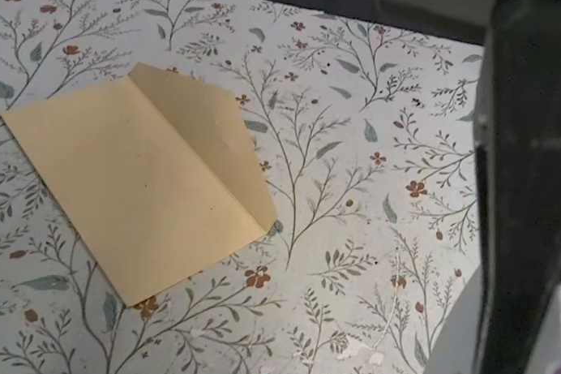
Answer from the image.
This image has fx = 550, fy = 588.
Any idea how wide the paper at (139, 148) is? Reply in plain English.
The width of the paper at (139, 148) is 5.9 inches.
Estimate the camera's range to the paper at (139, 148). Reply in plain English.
Seen from the camera, the paper at (139, 148) lies at a depth of 17.9 inches.
